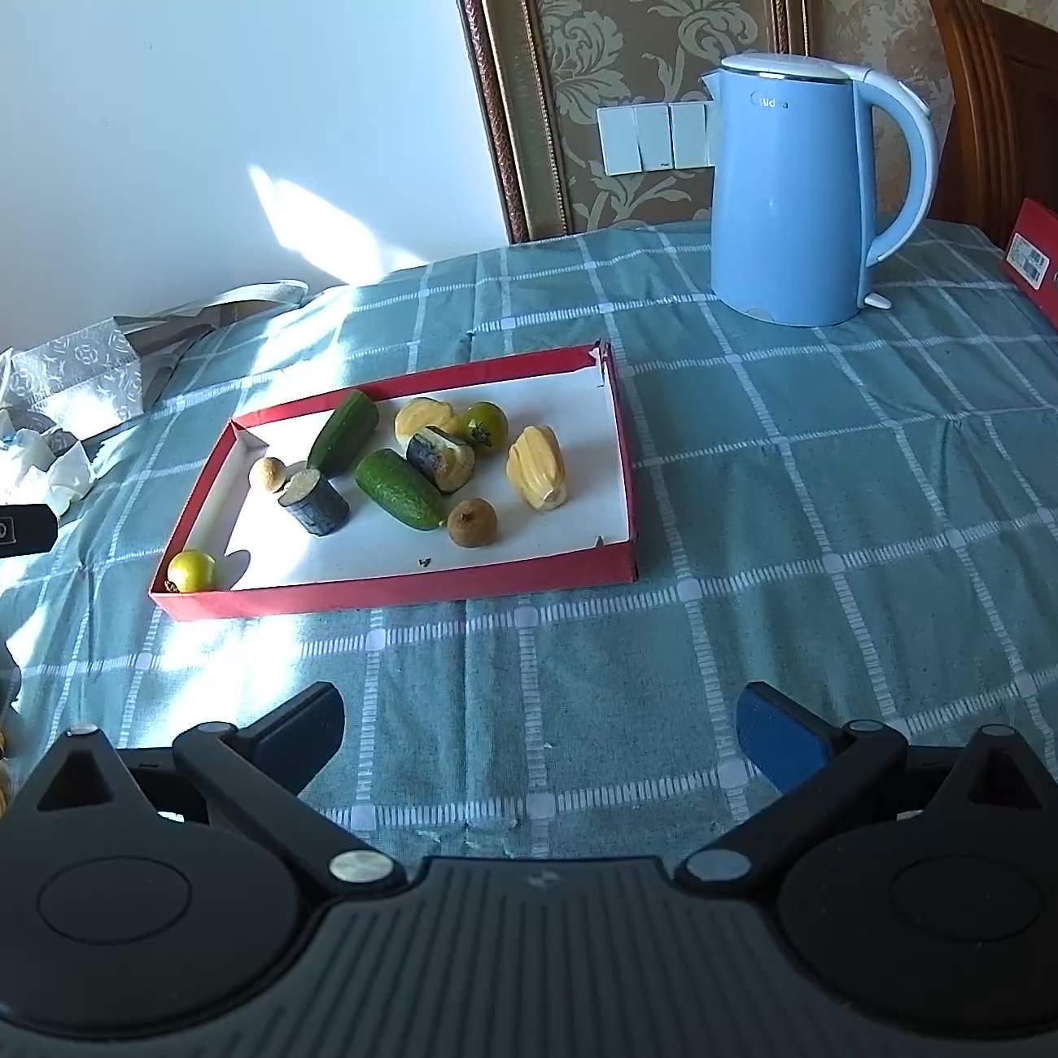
**Question:** After mirroring the image left-to-right, would the blue kettle at x=797, y=244 sit to the left or right of the small cucumber at x=386, y=475?
**Answer:** left

**Question:** Should I tell a person facing the camera to turn to their right from the green tomato at x=486, y=427 to find the blue kettle at x=797, y=244?
**Answer:** no

